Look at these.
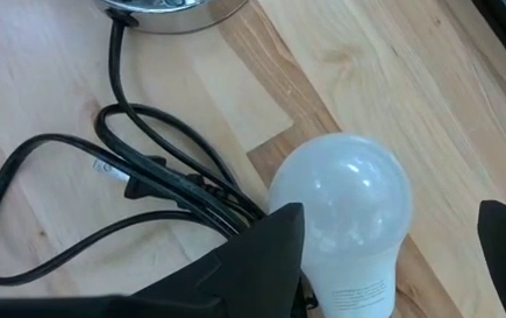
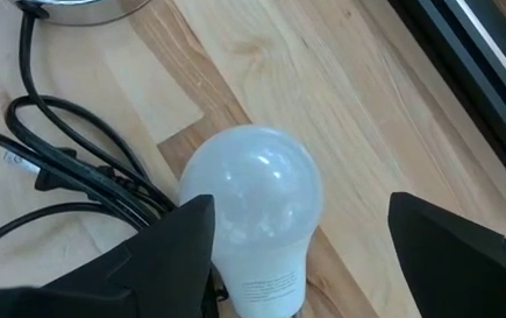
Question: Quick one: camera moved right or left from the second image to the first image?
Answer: left

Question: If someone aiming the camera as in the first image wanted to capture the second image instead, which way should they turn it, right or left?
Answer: right

